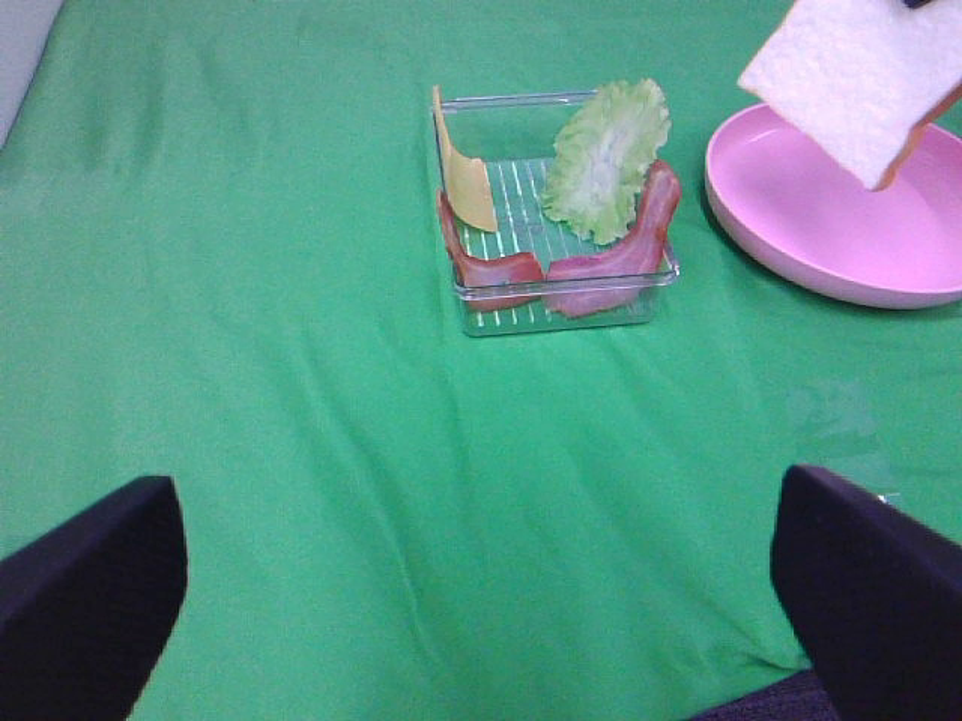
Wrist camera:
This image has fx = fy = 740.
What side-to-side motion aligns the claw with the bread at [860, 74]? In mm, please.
right: 218 mm

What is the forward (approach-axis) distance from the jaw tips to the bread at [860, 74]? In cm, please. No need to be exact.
34 cm

